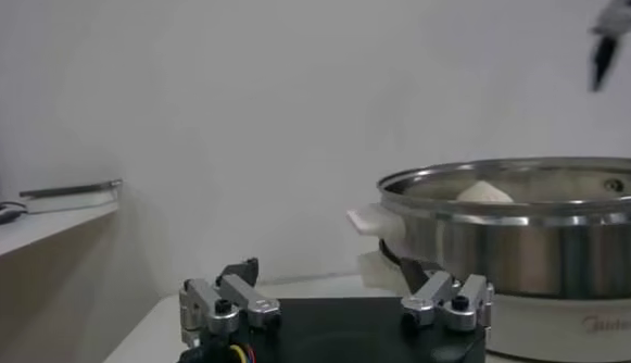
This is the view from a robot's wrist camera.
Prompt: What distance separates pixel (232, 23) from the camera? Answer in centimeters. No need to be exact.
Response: Approximately 65 cm.

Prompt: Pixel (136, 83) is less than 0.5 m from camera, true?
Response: no

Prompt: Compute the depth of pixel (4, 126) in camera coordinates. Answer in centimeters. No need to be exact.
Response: 68 cm from the camera.

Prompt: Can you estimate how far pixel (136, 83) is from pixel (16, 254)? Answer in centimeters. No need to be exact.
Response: Just about 43 cm.

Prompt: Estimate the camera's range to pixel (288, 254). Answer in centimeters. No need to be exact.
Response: About 73 cm from the camera.

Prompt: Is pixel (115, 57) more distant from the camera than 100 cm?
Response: no

